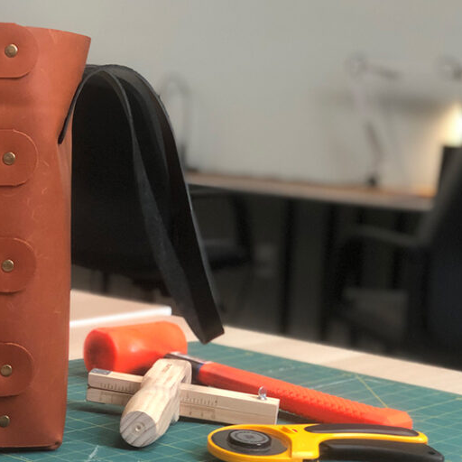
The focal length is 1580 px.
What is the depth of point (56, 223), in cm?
117.3
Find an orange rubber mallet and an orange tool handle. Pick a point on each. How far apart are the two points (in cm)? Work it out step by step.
Orange rubber mallet: pixel (171, 346), depth: about 141.7 cm
Orange tool handle: pixel (300, 397), depth: about 126.3 cm
Gap in the image plane: about 9.8 cm
Depth gap = 141.7 - 126.3 = 15.4 cm
Distance = sqrt(gap in the image plane^2 + depth gap^2) = sqrt(9.8^2 + 15.4^2) = 18.3 cm
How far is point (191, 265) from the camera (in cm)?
132.3
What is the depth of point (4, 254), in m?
1.148
